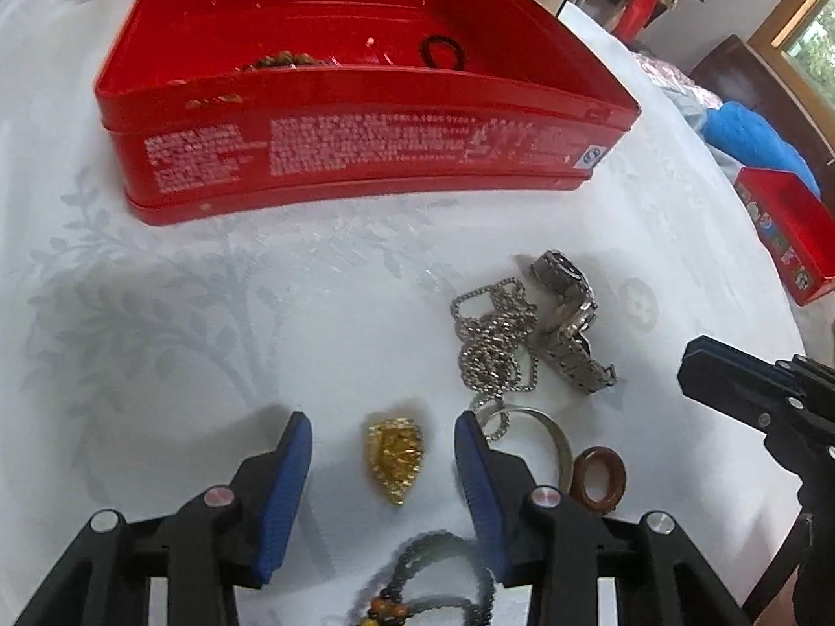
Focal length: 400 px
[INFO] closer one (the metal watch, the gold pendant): the gold pendant
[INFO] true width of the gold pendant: 2.0 centimetres
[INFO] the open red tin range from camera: 14.8 centimetres
